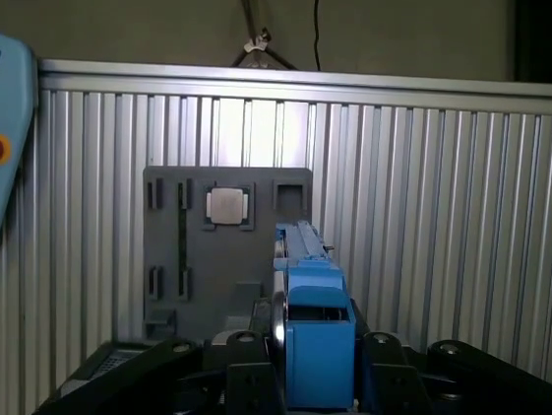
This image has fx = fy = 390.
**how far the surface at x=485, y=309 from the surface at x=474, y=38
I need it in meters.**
1.062 m.

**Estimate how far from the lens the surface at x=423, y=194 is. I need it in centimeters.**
48.1 cm.

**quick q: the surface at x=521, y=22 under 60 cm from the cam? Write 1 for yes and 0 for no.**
0

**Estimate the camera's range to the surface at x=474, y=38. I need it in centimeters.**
123.0 cm.

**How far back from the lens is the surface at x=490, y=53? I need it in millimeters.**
1232 mm.

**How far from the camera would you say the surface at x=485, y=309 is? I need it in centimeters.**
49.5 cm.

